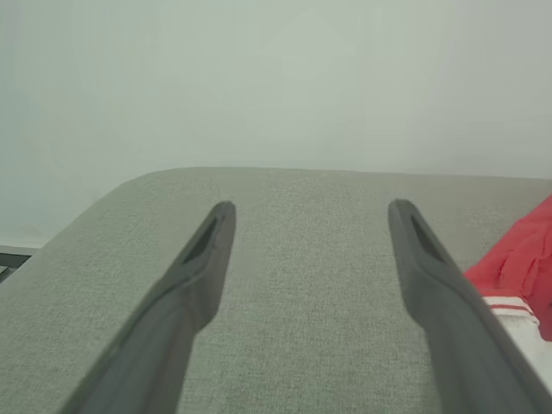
Relative to the camera, the spot at (x=369, y=137) is deeper than the spot at (x=466, y=6) by 0.11 meters.
The camera's distance to the spot at (x=522, y=149) comes out to 0.58 meters.
From the viewpoint of this photo, the spot at (x=346, y=100) is 0.59 meters away.
The spot at (x=38, y=214) is at a depth of 0.81 meters.
